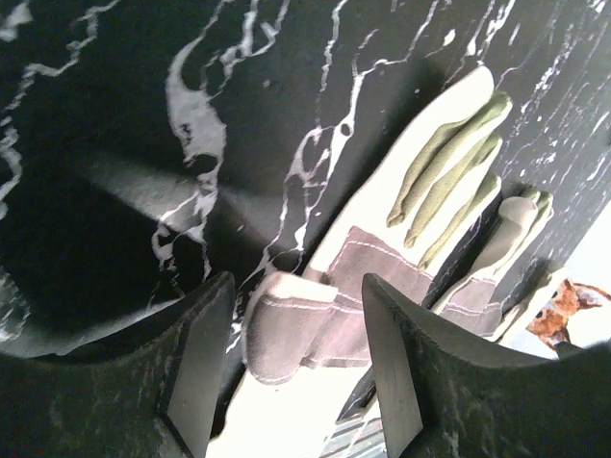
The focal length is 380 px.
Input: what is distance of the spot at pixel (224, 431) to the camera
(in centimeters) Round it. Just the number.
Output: 19
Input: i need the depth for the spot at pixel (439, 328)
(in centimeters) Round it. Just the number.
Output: 9
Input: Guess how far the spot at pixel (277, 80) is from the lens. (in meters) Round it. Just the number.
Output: 0.12
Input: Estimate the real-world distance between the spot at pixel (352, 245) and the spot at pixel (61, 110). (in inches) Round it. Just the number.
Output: 5
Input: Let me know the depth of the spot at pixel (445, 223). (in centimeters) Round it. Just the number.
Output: 23
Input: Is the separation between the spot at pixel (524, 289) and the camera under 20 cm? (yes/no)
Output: No
